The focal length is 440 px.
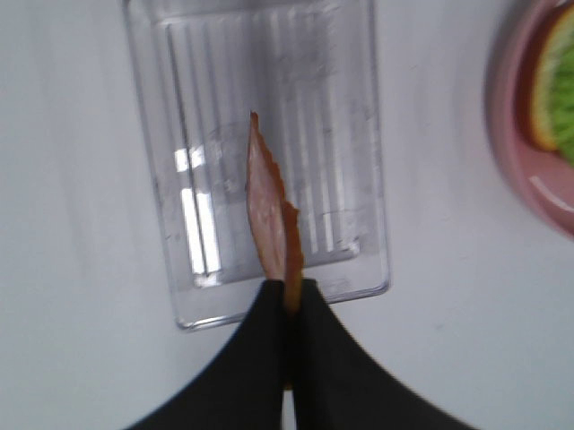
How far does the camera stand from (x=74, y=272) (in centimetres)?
29.8

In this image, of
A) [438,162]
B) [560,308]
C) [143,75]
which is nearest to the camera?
[143,75]

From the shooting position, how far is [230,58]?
0.917ft

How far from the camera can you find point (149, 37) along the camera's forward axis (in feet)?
0.90

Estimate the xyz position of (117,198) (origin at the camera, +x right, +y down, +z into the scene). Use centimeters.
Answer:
(-11.0, 0.2, 29.1)

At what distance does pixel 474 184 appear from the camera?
309 millimetres

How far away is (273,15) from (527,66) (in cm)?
16.5

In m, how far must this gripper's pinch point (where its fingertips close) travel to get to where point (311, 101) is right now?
0.19

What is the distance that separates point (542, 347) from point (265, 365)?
0.34 m

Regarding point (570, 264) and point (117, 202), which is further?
point (570, 264)

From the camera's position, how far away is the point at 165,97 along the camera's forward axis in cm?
28.1

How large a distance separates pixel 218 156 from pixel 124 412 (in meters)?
0.20

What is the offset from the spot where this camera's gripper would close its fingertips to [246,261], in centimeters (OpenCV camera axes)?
(-2.7, 1.4, 18.6)

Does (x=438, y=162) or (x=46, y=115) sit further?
(x=438, y=162)

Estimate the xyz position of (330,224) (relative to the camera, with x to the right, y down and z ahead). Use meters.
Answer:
(0.031, 0.020, 0.306)

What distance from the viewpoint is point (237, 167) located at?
0.29 meters

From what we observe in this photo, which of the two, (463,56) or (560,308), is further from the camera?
(560,308)

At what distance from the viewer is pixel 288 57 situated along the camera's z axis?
0.28 meters

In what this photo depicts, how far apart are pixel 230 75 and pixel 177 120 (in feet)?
0.15

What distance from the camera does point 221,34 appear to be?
0.905 ft

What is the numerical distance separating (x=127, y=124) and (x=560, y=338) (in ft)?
1.14

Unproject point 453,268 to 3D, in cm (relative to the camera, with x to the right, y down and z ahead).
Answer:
(12.1, 5.3, 32.0)

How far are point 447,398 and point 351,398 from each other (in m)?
0.32

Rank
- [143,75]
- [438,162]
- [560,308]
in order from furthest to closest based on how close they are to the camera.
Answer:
[560,308]
[438,162]
[143,75]

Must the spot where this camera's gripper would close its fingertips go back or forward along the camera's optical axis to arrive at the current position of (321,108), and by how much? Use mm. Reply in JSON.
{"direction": "forward", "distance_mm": 169}

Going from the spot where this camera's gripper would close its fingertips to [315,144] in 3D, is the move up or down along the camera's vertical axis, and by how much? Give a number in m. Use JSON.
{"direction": "up", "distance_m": 0.066}

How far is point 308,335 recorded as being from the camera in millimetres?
88
